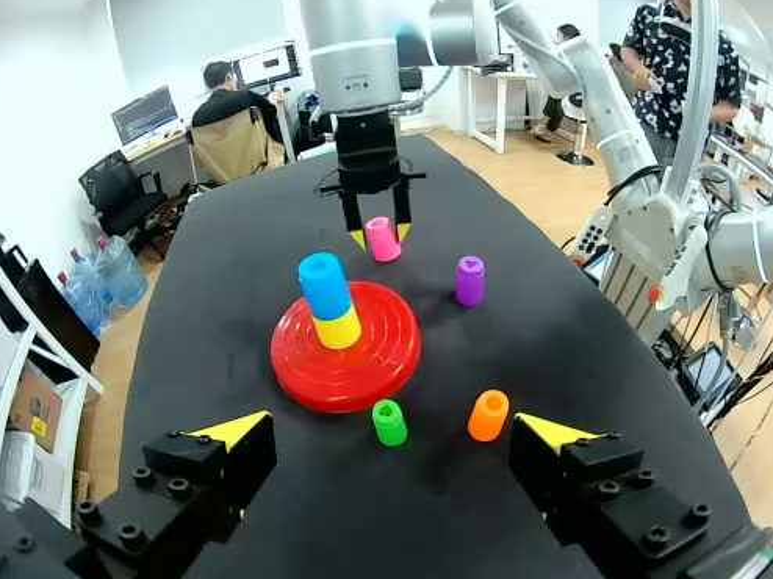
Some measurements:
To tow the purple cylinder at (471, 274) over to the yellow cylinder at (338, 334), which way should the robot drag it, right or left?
left

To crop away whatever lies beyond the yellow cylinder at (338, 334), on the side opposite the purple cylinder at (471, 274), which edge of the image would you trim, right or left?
left

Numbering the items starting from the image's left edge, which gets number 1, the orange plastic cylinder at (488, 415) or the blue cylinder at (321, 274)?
the blue cylinder

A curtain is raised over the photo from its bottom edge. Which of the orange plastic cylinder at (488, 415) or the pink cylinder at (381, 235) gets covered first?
the orange plastic cylinder

